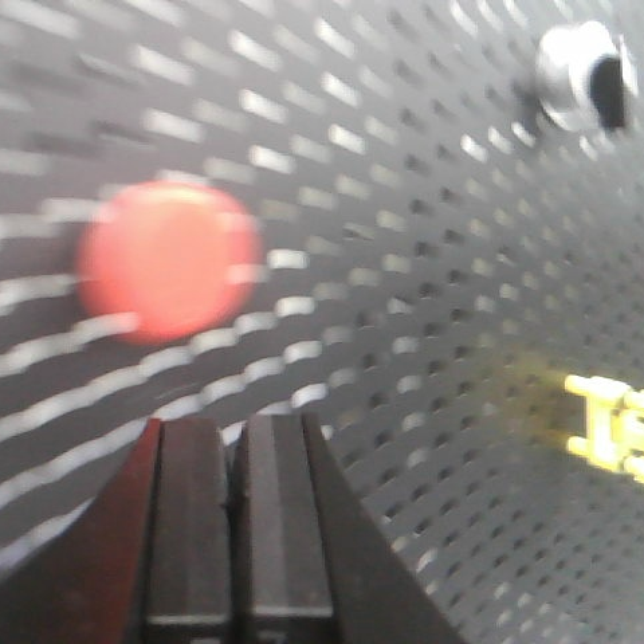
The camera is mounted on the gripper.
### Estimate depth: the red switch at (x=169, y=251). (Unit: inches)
Looks like 6.4 inches.

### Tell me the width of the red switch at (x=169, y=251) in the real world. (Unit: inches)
Something like 1.5 inches.

